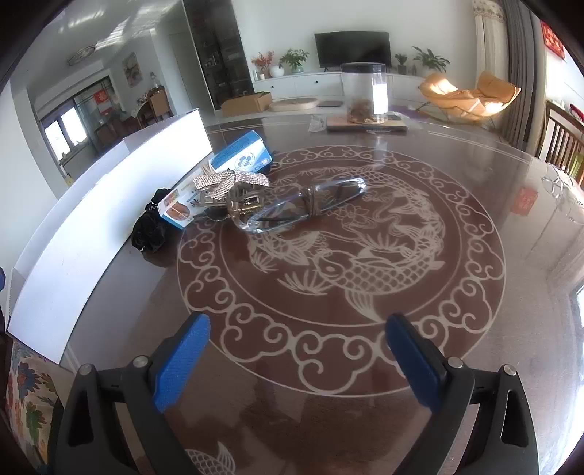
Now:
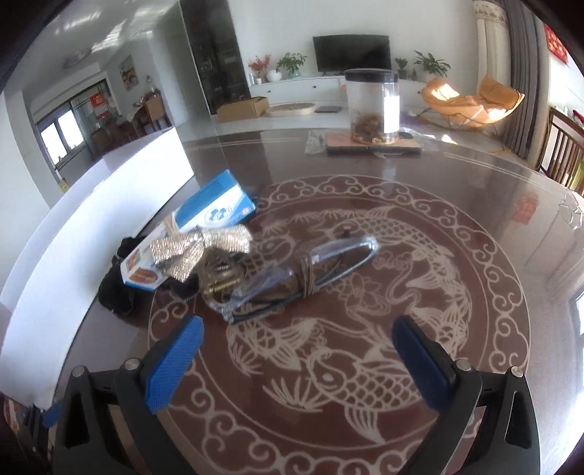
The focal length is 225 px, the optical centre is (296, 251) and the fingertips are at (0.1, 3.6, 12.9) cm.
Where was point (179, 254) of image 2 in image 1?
[216, 183]
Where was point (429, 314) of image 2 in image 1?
[408, 229]
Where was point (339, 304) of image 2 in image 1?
[337, 222]
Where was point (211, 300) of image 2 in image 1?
[238, 220]
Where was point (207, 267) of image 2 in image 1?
[235, 197]
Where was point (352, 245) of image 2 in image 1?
[346, 180]
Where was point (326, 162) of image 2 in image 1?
[326, 137]
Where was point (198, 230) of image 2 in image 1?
[229, 170]
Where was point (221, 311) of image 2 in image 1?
[245, 226]
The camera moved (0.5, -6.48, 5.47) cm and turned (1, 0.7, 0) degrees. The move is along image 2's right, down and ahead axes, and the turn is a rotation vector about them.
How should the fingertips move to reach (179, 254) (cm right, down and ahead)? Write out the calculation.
In image 1: (216, 183)
Lens distortion: too large to triangulate
Estimated depth ≈ 15.1 cm
Right of the camera ≈ -8.7 cm
Down from the camera ≈ 0.3 cm
From the fingertips = (right, down, depth) - fingertips = (-8.7, 0.3, 15.1) - (0.1, 3.6, 12.9) = (-8.8, -3.3, 2.2) cm
Is that point where the fingertips would close? no
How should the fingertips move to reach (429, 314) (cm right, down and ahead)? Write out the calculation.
In image 1: (408, 229)
Lens distortion: too large to triangulate
Estimated depth ≈ 14.4 cm
Right of the camera ≈ 10.1 cm
Down from the camera ≈ 4.8 cm
From the fingertips = (right, down, depth) - fingertips = (10.1, 4.8, 14.4) - (0.1, 3.6, 12.9) = (10.0, 1.2, 1.5) cm
Is that point where the fingertips would close? no
